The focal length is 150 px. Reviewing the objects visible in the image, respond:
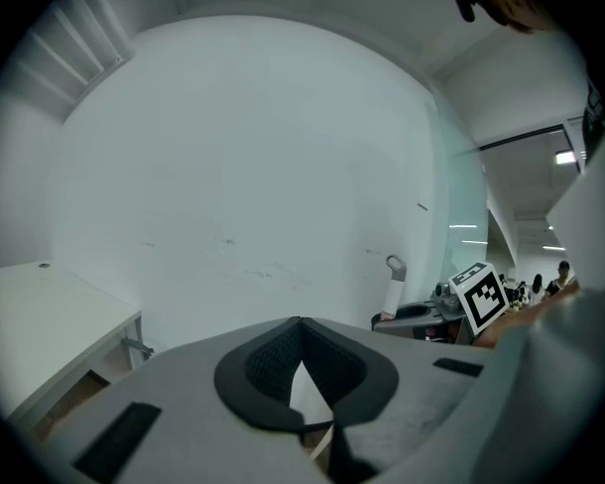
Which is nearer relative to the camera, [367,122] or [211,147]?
[211,147]

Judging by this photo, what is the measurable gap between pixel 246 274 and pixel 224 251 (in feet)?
0.321

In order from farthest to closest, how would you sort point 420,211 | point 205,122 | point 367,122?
point 420,211, point 367,122, point 205,122

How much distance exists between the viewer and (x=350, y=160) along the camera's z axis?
513 mm

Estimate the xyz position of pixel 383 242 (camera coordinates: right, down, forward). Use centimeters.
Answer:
(32.6, 0.1, 56.2)

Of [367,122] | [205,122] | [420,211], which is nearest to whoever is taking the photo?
[205,122]

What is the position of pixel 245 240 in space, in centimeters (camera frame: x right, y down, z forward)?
(-17.5, -0.5, 44.2)

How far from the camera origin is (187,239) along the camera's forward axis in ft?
1.309

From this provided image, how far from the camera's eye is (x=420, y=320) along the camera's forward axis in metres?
0.160

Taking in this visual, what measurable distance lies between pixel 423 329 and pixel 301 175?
1.633 ft

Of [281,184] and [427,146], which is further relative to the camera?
[427,146]

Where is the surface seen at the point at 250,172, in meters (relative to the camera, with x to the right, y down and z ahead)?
(-0.164, -0.222, 0.435)

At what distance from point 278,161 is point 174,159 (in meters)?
0.358

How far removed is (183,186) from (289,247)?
1.294 ft

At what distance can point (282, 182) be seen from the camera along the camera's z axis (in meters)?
0.460

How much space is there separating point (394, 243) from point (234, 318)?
0.678m

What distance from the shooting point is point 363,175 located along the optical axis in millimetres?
528

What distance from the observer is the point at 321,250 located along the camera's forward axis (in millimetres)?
500

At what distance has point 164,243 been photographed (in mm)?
379

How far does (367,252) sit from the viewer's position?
1.790ft

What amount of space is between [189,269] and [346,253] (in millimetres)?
529

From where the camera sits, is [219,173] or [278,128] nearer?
[219,173]

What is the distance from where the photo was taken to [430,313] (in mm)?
165
